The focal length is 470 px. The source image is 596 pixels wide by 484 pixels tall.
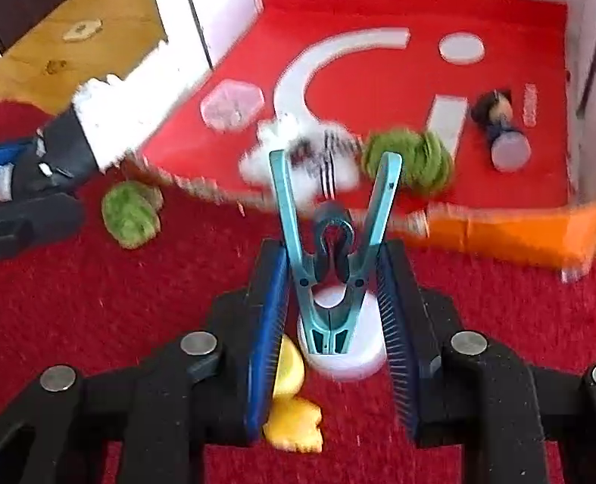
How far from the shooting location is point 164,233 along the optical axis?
257 mm

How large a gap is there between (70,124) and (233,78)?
0.20 meters

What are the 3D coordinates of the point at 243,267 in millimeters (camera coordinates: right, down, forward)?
(-27, 13, 234)

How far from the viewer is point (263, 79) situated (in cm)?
31.8

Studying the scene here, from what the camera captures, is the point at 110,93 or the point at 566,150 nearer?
the point at 110,93

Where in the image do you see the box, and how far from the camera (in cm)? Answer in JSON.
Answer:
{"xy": [522, 243], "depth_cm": 17.4}

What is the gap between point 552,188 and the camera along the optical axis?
0.21 meters

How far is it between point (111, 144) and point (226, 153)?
135 mm

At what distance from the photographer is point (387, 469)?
0.550 feet

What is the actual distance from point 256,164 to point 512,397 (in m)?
0.20

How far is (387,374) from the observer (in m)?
0.19

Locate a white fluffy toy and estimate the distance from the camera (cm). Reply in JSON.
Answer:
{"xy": [303, 159], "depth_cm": 24.3}

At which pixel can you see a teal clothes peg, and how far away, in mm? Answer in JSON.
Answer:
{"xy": [333, 250], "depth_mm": 127}

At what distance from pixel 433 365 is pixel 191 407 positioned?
0.04 meters

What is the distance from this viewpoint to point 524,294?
19.4 cm

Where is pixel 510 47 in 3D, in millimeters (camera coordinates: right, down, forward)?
(151, -132, 284)

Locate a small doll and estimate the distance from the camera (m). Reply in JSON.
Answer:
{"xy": [500, 122], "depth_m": 0.223}

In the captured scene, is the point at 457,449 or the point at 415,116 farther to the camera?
the point at 415,116

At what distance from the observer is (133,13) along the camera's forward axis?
45.1cm

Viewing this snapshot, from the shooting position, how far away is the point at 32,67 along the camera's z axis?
1.425 feet

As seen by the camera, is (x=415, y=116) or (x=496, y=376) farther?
(x=415, y=116)

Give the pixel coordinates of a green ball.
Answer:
[409, 159]
